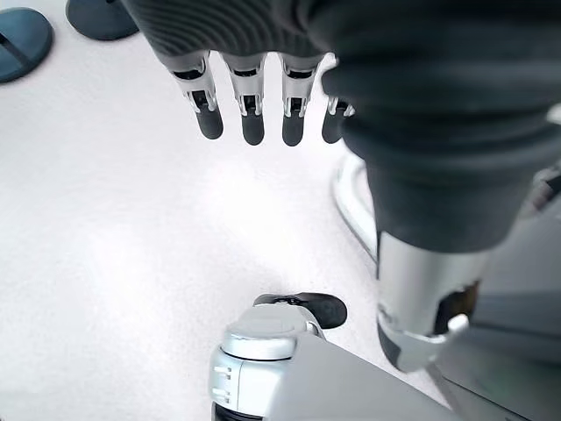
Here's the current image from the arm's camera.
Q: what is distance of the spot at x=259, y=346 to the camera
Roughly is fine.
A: That's 0.25 meters.
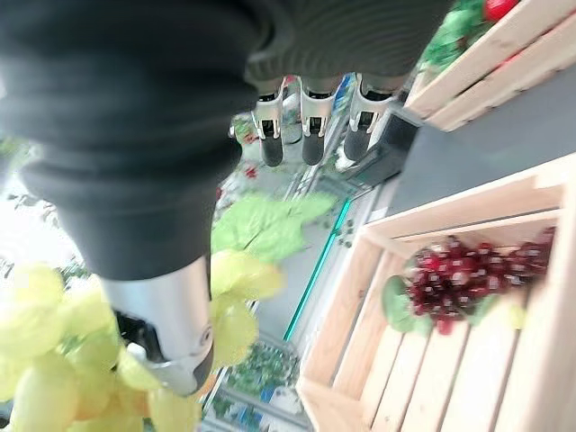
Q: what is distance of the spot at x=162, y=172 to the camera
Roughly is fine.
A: That's 0.05 meters.
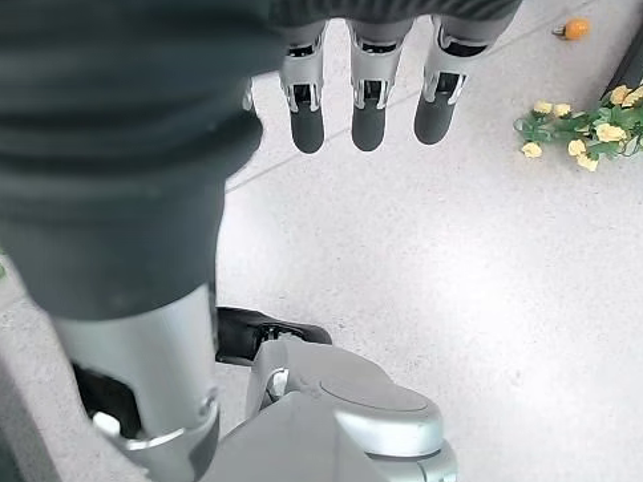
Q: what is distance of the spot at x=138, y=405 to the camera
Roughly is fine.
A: That's 0.07 meters.
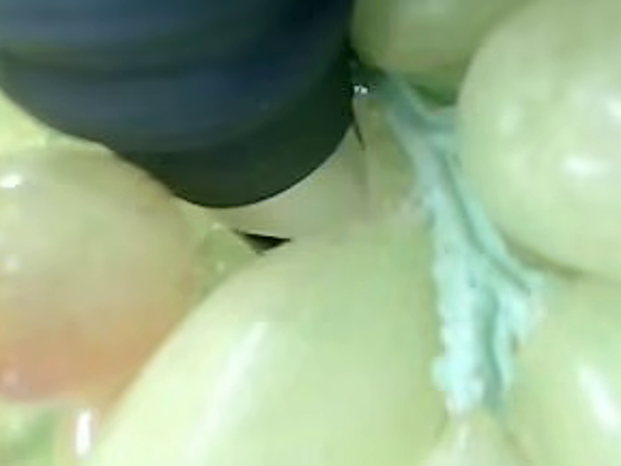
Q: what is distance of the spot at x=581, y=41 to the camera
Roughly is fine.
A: That's 0.06 meters.
